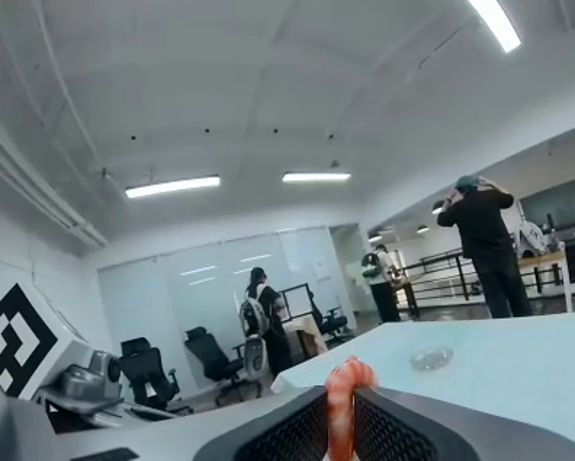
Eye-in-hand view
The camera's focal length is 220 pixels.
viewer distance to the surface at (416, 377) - 0.5 m
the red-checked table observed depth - not found
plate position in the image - (430, 359)
